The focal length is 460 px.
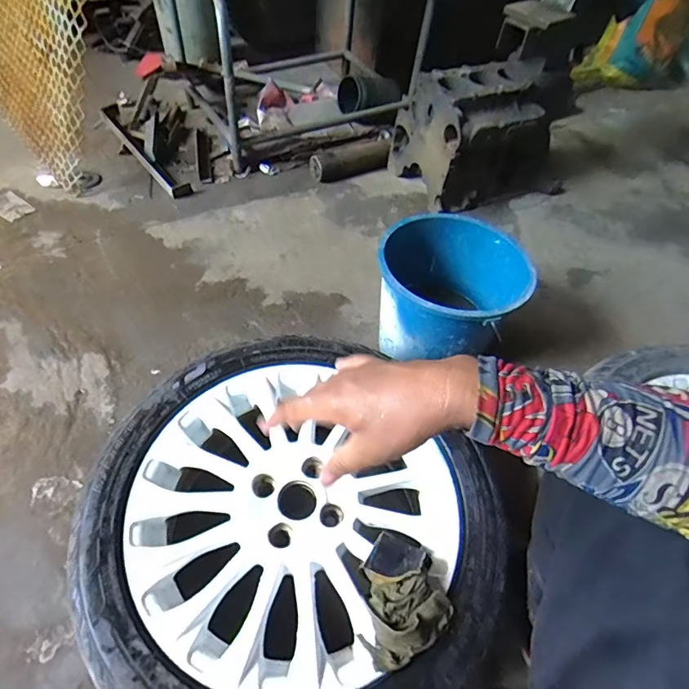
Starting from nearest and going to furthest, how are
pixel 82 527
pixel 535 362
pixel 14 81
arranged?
pixel 82 527 < pixel 535 362 < pixel 14 81

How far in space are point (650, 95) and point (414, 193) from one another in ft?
3.800

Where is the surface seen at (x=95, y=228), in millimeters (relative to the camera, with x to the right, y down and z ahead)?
(-676, -314, 1246)

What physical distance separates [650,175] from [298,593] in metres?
1.659

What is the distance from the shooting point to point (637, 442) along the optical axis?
0.950 feet

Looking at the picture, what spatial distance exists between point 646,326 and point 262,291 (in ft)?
3.167

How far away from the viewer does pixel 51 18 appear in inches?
45.97

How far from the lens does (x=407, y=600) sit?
0.529 meters

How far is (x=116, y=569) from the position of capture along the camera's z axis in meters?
0.545

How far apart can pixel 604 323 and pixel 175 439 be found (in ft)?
3.365

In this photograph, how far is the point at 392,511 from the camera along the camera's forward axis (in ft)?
2.069

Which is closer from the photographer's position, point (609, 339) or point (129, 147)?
point (609, 339)

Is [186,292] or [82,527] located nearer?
[82,527]

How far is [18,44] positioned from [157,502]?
1470mm

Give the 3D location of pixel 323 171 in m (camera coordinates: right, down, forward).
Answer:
(-0.067, -0.556, 1.470)

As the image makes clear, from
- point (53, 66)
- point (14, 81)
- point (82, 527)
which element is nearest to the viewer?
point (82, 527)

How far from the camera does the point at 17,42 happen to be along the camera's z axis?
1329 mm

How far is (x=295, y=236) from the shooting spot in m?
1.269

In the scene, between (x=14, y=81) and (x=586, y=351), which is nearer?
(x=586, y=351)

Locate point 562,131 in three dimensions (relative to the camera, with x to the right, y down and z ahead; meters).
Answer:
(0.794, -0.779, 1.674)

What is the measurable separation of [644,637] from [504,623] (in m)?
0.422

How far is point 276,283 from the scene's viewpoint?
3.781 ft

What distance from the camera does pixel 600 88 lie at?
1.758m
